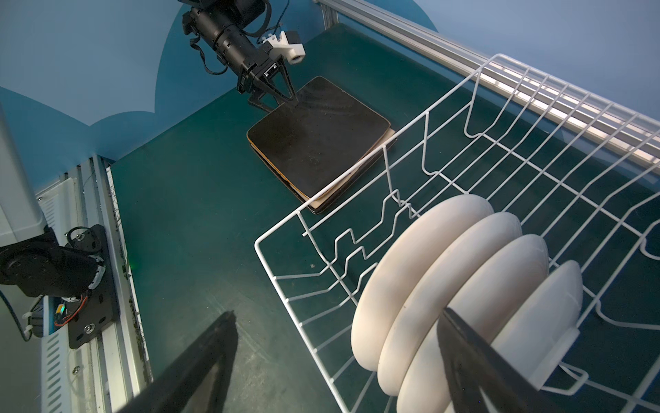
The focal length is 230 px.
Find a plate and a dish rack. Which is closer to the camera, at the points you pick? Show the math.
Plate: pixel (448, 220), depth ≈ 17.9 cm
Dish rack: pixel (519, 151), depth ≈ 38.7 cm
Compare the depths: 17.9 < 38.7
Answer: plate
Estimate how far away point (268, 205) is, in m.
0.435
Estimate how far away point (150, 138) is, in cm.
62.3
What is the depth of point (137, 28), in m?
0.485
